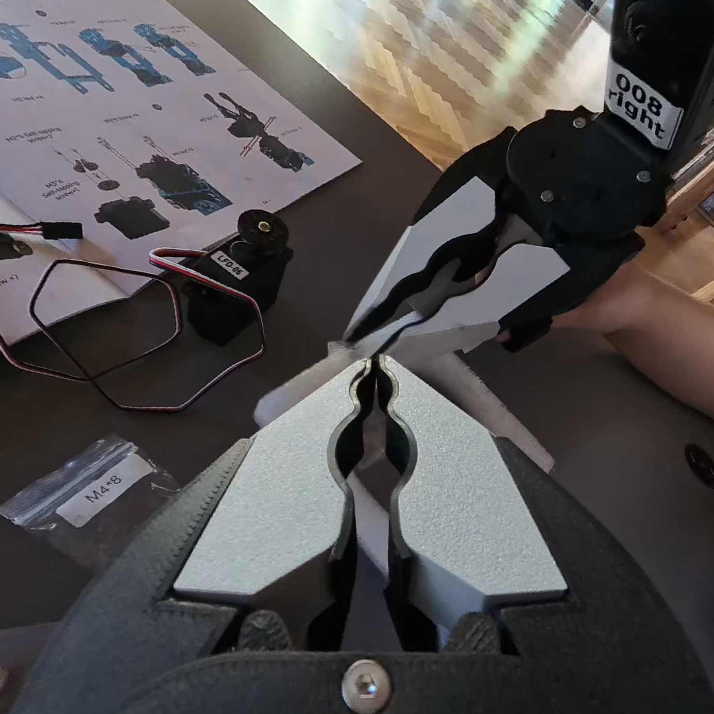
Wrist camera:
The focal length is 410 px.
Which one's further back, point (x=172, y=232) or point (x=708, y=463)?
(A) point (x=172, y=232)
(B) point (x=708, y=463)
B
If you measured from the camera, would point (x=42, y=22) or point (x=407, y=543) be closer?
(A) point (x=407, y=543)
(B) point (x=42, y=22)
A
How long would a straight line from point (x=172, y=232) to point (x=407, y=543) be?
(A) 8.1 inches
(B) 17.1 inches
A
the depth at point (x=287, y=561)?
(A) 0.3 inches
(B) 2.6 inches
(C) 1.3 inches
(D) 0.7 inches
B
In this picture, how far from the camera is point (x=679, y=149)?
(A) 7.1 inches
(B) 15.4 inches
A
